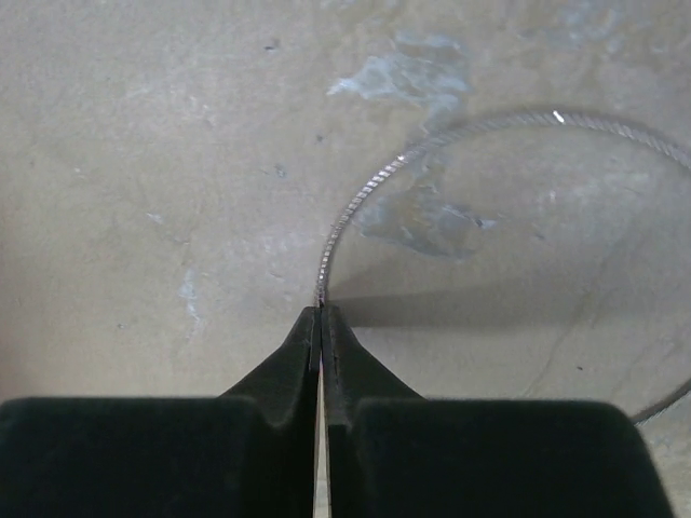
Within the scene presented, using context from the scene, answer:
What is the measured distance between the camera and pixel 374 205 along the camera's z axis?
131mm

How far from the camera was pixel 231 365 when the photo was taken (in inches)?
6.74

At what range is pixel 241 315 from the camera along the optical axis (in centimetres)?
15.9

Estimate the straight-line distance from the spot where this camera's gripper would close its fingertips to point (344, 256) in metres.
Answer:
0.02

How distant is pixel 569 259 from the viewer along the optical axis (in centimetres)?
12.8

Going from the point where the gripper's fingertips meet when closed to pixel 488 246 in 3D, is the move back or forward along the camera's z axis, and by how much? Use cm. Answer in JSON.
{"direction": "back", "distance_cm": 1.9}

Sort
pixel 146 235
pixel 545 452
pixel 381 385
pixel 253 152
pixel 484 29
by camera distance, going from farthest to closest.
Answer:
1. pixel 146 235
2. pixel 253 152
3. pixel 484 29
4. pixel 381 385
5. pixel 545 452

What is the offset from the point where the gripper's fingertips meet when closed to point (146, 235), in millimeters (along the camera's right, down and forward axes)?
(-57, -25, 1)

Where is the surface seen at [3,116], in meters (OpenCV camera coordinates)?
(-0.105, -0.044, 0.139)

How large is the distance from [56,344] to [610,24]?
0.21m

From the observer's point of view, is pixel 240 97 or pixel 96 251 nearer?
pixel 240 97

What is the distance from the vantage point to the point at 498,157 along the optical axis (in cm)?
11.9

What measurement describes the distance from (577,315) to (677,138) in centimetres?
5.2

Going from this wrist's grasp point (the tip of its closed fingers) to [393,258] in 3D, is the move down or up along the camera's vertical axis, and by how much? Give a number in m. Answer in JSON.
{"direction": "up", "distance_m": 0.018}

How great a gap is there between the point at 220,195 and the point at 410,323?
0.229ft

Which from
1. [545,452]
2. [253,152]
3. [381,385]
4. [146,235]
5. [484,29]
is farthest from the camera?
[146,235]

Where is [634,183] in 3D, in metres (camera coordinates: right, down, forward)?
(0.070, -0.018, 0.116)

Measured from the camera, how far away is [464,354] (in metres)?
0.15

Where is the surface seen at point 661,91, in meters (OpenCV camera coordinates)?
(0.070, -0.037, 0.106)

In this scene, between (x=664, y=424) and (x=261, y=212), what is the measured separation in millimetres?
141

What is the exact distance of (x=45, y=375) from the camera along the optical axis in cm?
19.5

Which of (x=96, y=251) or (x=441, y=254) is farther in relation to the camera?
(x=96, y=251)

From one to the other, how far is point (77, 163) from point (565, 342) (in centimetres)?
15.8

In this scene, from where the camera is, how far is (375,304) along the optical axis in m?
0.15

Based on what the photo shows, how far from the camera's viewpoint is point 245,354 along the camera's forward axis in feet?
0.55

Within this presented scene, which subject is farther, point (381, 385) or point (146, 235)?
point (146, 235)
